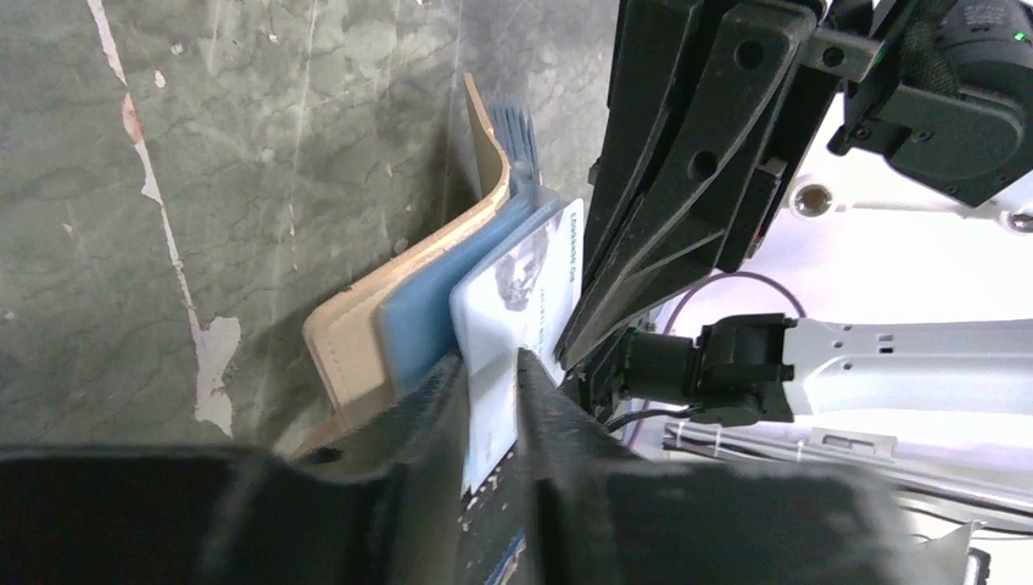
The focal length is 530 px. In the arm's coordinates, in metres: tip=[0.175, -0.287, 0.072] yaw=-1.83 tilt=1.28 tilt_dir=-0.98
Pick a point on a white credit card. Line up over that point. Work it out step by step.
White credit card: at (518, 293)
Going straight down, the gripper lands at: (493, 357)
Error right in the picture ≈ 0.004 m
Error up in the picture ≈ 0.018 m
Picture right, in the arm's axes = (cos(yaw), sin(yaw)) = (cos(-1.83), sin(-1.83)) = (-0.256, -0.967)
Picture up, in the arm's axes = (-sin(yaw), cos(yaw)) = (0.967, -0.256)
Move = error right * picture right + error up * picture up = 0.004 * (-0.256, -0.967) + 0.018 * (0.967, -0.256) = (0.016, -0.008) m
Target = tip + move = (0.175, -0.287) + (0.016, -0.008) = (0.191, -0.295) m
Distance to move = sqrt(0.016^2 + (-0.008)^2) = 0.018 m
Lined up already (within 0.02 m)? 0.018 < 0.02, so yes
